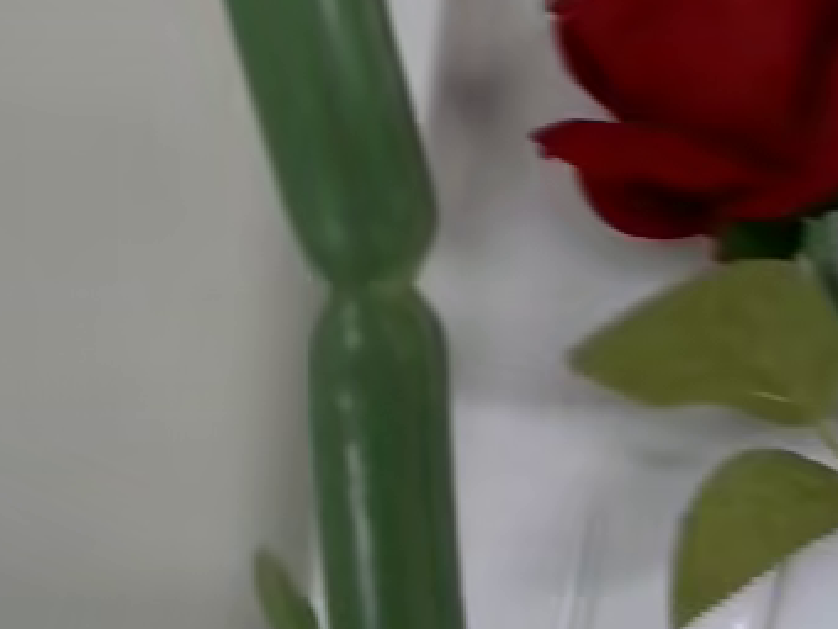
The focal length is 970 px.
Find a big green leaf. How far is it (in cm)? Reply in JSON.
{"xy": [745, 519], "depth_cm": 23.0}
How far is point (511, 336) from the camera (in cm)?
25.5
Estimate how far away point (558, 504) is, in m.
0.262
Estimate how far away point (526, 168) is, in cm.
24.5
